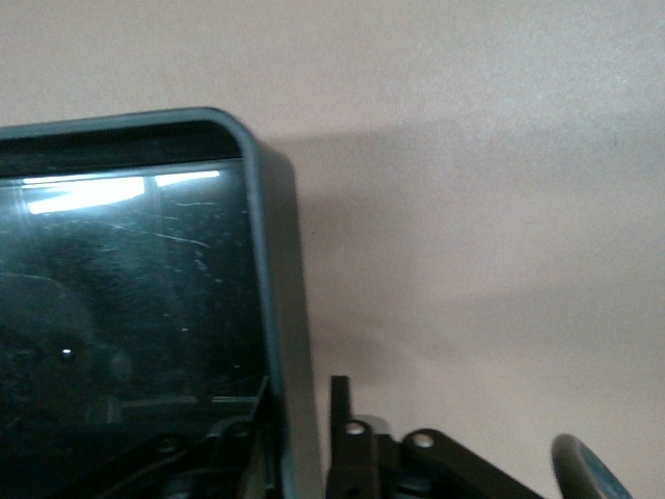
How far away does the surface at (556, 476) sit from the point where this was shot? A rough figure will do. 16 centimeters
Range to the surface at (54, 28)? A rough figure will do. 21 centimeters
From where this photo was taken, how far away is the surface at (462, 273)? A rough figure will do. 22 centimeters
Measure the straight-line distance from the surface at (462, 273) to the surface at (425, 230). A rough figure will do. 3 centimeters
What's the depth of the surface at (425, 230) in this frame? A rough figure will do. 21 centimeters
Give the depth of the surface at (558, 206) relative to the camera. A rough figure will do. 20 centimeters
